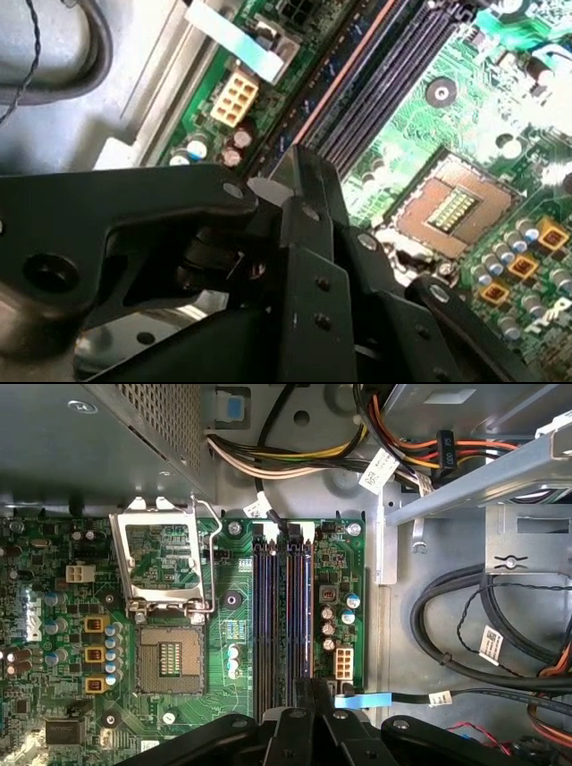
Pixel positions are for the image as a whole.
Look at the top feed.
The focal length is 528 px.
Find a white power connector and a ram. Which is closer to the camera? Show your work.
White power connector: pixel (235, 95), depth ≈ 18.8 cm
Ram: pixel (348, 53), depth ≈ 16.4 cm
Compare the depths: 16.4 < 18.8
Answer: ram
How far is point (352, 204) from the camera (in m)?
0.224
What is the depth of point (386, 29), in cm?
18.1
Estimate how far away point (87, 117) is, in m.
0.219
